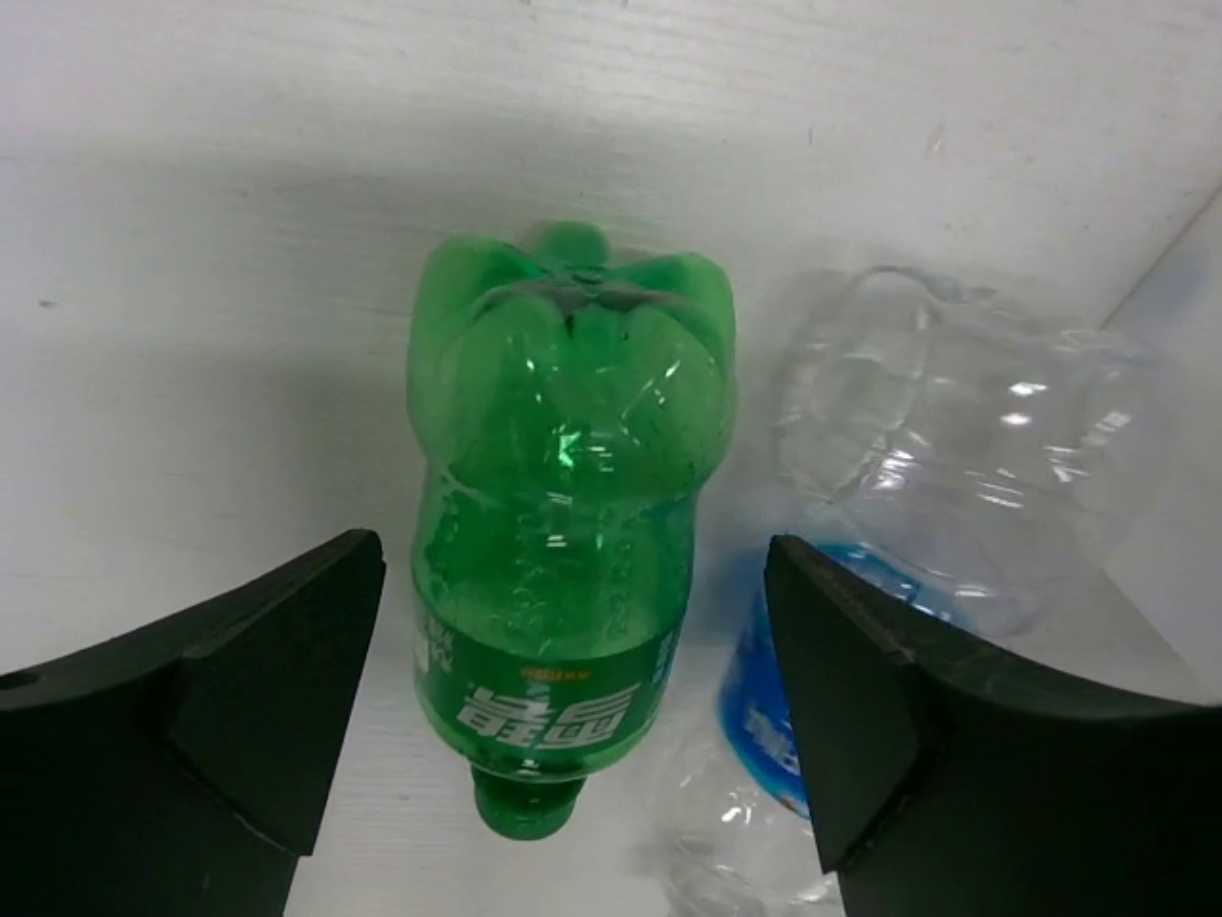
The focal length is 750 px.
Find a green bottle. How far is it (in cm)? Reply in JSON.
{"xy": [568, 518], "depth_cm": 12.8}
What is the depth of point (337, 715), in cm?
12.5
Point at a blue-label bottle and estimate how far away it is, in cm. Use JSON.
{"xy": [768, 713], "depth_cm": 16.3}
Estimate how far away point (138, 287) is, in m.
0.154
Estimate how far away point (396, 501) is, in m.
0.188
